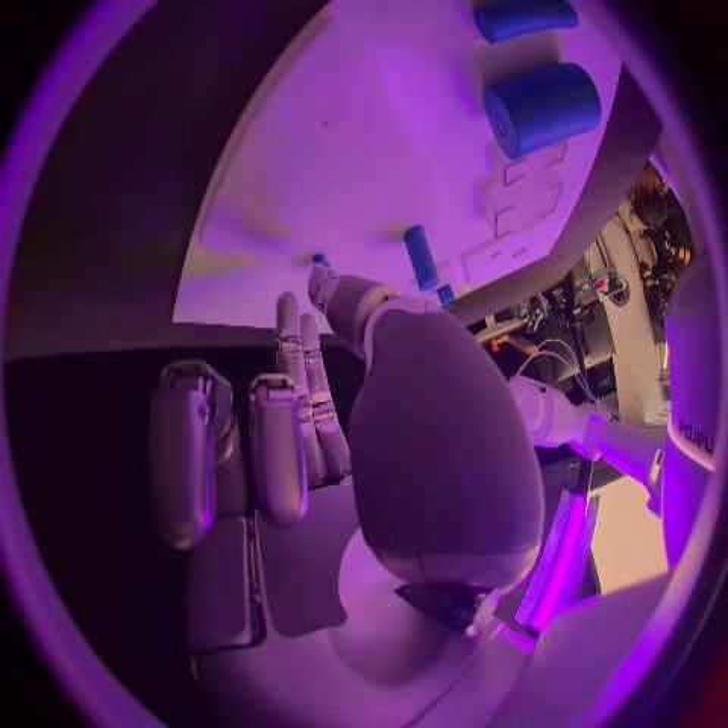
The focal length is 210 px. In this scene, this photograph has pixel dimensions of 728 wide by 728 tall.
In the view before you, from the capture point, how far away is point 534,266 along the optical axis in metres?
0.298

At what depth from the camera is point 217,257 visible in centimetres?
11.4

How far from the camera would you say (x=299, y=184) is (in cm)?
9.4

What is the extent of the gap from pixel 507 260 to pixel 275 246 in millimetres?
301

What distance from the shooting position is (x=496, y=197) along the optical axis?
11.8 cm

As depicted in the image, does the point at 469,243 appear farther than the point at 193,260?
Yes

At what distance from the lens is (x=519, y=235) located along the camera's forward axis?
7.17 inches

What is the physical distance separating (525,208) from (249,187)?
0.678 ft

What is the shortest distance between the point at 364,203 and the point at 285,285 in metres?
0.095

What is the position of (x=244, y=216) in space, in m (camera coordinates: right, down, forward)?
(-0.067, -0.069, 0.097)

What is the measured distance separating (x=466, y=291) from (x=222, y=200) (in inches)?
14.71

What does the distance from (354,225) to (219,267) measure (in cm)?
10.3

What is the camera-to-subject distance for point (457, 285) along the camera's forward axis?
288mm

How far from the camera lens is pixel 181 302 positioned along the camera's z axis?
0.435ft

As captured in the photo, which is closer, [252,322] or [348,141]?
[348,141]

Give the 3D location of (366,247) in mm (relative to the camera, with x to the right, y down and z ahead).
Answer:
(6, -78, 164)

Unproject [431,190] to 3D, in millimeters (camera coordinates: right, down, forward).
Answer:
(51, -97, 120)

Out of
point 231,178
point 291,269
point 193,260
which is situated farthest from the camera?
point 291,269

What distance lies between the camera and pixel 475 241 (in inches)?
7.40

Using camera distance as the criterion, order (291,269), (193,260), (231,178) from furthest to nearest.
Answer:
1. (291,269)
2. (193,260)
3. (231,178)

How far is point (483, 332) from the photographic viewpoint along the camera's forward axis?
156.9 centimetres

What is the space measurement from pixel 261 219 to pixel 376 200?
7.5 cm

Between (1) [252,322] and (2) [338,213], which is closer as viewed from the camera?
(2) [338,213]
